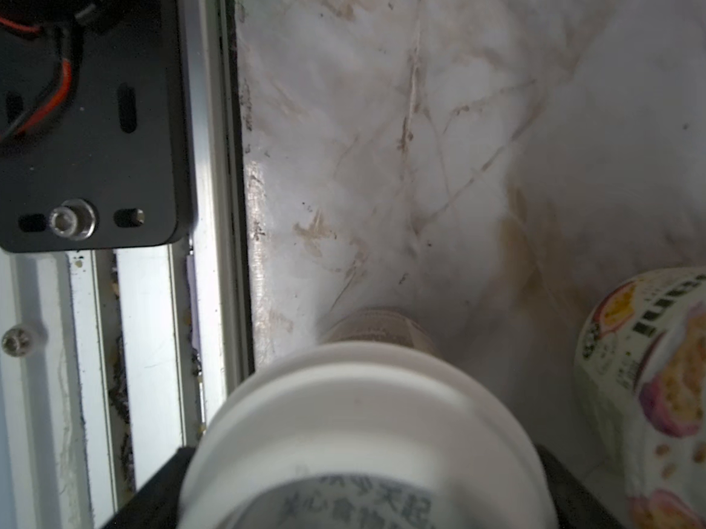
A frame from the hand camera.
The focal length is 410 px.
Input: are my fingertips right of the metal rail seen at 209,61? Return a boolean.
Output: True
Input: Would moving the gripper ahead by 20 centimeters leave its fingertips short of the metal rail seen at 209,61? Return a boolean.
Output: False
